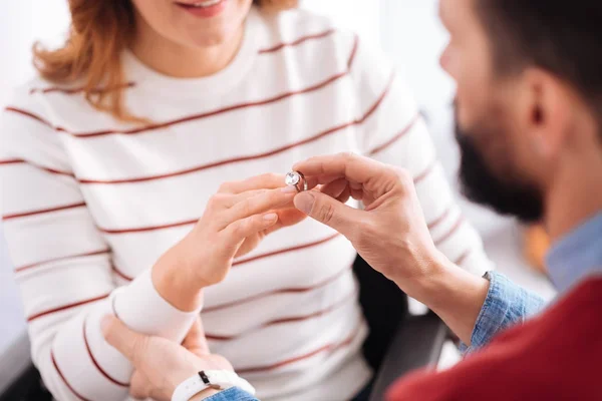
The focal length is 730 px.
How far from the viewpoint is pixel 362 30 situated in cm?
225

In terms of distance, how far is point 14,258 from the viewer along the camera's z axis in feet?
3.26

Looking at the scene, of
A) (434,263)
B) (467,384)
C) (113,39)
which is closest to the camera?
(467,384)

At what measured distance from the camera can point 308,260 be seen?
1.05 meters

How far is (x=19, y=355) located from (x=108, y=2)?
20.7 inches

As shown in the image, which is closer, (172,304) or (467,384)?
(467,384)

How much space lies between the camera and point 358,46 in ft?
3.69

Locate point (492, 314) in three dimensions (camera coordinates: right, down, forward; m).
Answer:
(0.22, 0.13, 0.83)

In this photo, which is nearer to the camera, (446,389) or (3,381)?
(446,389)

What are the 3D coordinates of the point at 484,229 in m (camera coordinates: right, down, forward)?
(0.57, 0.09, 2.26)

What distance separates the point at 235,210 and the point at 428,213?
375mm

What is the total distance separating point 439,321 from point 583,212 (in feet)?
1.85

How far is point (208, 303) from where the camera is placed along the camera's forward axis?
104cm

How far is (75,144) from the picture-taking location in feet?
3.30

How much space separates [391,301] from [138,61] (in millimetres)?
537

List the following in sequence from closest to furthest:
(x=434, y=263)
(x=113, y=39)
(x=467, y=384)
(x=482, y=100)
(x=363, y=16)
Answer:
(x=467, y=384) → (x=482, y=100) → (x=434, y=263) → (x=113, y=39) → (x=363, y=16)

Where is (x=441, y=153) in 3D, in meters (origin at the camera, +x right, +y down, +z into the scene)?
(0.41, -0.14, 2.13)

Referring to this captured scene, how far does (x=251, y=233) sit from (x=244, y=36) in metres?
0.41

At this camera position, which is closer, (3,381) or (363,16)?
(3,381)

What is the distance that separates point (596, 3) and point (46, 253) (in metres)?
0.76

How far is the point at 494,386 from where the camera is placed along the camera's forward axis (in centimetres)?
49

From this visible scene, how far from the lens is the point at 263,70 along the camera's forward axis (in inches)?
43.2

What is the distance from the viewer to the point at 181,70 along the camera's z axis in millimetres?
1071
